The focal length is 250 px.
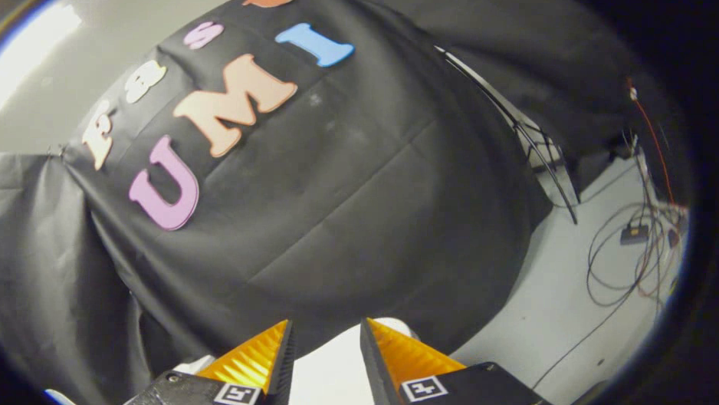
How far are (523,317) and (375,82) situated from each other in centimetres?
88.0

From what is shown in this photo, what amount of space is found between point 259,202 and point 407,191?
40.9 cm

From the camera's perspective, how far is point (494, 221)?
0.680m

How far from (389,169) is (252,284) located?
533 mm

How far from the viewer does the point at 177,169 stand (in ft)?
2.167

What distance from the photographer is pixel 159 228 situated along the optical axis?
64.7cm

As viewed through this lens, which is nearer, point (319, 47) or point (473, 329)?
point (473, 329)

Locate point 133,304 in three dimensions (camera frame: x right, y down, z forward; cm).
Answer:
(-72.6, 38.5, 47.3)

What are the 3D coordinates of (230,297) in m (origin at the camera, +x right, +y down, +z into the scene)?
(-0.381, 0.327, 0.617)

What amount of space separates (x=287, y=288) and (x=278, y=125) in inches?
21.54

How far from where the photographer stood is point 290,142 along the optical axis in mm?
676

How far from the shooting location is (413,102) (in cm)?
67.9

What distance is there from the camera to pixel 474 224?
0.666 meters

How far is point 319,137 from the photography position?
676 mm

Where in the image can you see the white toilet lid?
(327, 390)

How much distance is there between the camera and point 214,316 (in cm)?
59.8

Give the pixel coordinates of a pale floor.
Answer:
[553,312]
